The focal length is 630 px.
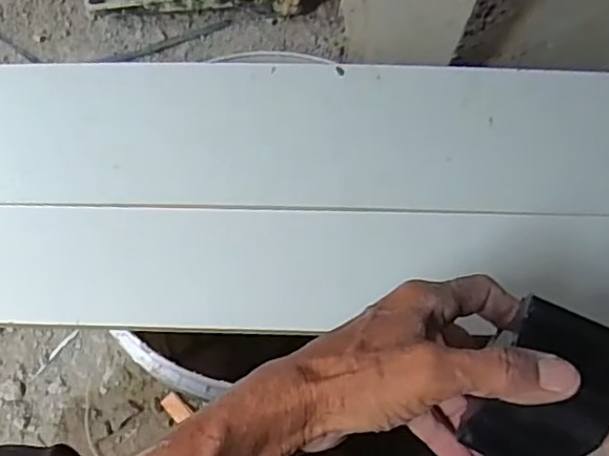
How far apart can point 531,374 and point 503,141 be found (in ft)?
0.969

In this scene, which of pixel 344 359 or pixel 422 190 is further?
pixel 422 190

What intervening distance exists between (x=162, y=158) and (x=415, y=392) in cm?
31.8

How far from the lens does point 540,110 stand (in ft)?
1.796

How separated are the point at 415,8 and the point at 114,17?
481 mm

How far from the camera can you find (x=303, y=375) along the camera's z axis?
291mm

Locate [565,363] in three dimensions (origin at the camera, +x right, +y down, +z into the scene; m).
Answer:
(0.112, 0.059, 0.286)

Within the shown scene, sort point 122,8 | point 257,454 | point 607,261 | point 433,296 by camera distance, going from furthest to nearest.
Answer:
point 122,8 > point 607,261 > point 433,296 > point 257,454

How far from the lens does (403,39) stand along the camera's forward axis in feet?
2.971

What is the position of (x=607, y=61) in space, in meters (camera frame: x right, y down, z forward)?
(0.445, -0.246, 0.999)

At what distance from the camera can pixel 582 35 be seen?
1.029 m

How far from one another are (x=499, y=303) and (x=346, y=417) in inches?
4.51

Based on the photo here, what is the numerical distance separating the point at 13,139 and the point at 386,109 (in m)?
0.312

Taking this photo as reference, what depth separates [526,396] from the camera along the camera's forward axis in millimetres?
279

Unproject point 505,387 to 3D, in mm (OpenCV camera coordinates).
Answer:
(85, 68, 277)

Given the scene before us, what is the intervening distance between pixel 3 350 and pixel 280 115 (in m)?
0.516

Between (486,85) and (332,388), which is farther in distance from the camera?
(486,85)

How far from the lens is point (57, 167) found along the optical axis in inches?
19.79

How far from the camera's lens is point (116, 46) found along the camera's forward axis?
995 millimetres

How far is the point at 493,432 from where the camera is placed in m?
0.311

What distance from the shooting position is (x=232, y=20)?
102.7 centimetres

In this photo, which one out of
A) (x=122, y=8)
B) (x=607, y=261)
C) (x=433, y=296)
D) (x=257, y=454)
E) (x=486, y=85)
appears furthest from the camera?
(x=122, y=8)

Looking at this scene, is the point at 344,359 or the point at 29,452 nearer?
the point at 344,359
